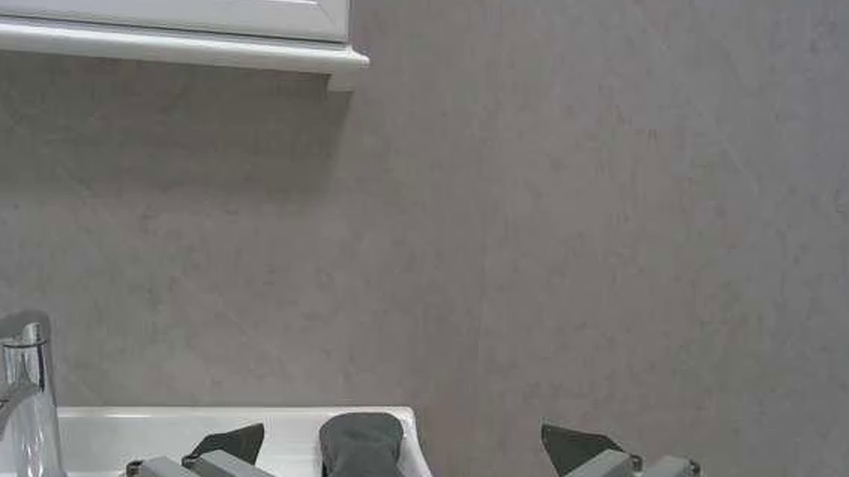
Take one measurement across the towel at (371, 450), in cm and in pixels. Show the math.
Real size ≈ 8.8 cm
Endpoints: (320, 450), (402, 450)
Size in pixels = 402 − 320 = 82 px
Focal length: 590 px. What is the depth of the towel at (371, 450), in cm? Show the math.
Depth = focal length × real size ÷ size in pixels = 590 × 8.8 ÷ 82 = 63.3 cm
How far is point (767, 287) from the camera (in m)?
0.739
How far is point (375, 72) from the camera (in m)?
0.628
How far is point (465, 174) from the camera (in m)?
0.663
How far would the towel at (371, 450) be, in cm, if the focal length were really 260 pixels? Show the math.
Depth = focal length × real size ÷ size in pixels = 260 × 8.8 ÷ 82 = 27.9 cm
